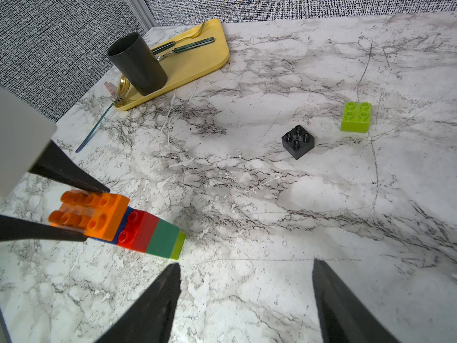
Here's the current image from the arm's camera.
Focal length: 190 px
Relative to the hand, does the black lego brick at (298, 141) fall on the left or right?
Right

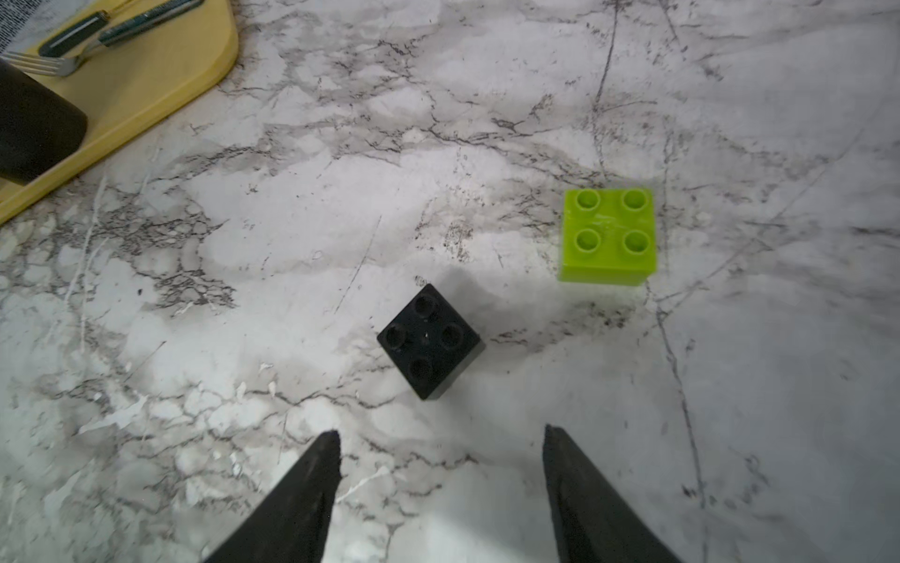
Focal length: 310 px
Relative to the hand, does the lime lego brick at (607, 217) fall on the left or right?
Right

